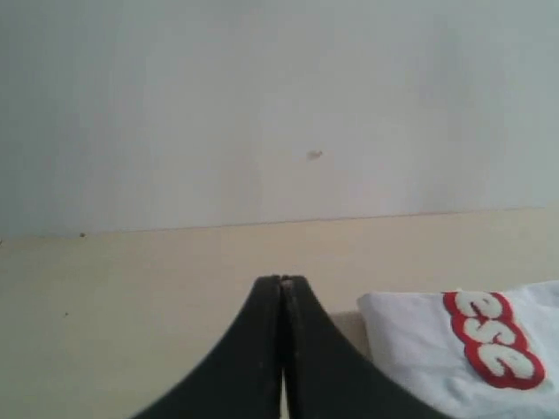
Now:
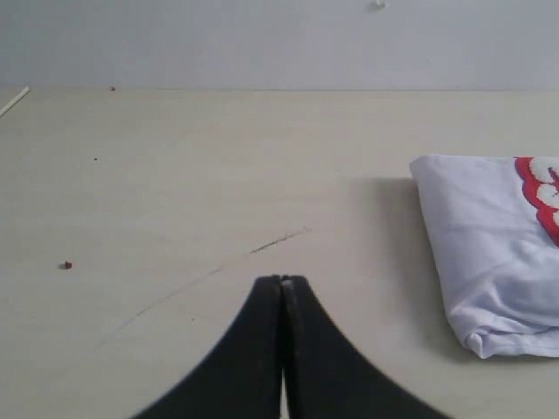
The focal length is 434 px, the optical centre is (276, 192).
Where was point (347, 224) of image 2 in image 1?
hidden
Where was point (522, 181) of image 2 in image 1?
[450, 317]
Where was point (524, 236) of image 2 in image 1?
[456, 373]
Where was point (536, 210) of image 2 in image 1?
[464, 345]
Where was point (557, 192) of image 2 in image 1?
[480, 325]
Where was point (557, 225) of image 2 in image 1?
[482, 360]
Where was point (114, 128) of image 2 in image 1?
[84, 277]
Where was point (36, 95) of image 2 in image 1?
[8, 245]
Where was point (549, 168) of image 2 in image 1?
[471, 302]
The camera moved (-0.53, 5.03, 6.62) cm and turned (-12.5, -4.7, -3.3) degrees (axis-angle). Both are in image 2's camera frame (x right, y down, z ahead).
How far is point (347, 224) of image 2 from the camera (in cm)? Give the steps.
Same point in image 1: hidden, so can't triangulate
Depth ≈ 40.9 cm
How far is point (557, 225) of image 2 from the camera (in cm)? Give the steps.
Same point in image 1: (482, 360)
Lens distortion: small
With the camera's turn undone = (482, 360) rotated by (12.5, 4.7, 3.3) degrees = (506, 275)
Shift in x = 506 - 557 = -51 px
Pixels from centre = 506 - 276 = 230 px
Depth = (focal length · move right - pixels from centre · move ahead) / shift = (434 · (-0.53) - 230 · 6.62) / (-51) = (-230.02 - 1522.6) / (-51) = -1752.62 / (-51) = 34.4 cm
